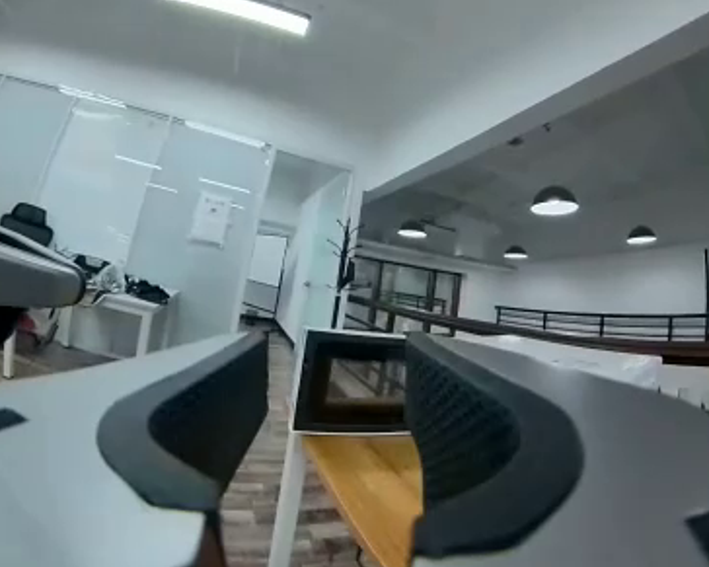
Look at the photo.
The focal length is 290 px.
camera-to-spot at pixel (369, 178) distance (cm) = 304
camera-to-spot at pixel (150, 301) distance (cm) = 167
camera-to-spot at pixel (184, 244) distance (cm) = 245
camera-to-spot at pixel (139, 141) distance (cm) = 215
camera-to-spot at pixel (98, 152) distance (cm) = 202
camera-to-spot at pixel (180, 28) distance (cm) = 202
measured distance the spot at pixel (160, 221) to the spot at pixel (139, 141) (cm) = 82
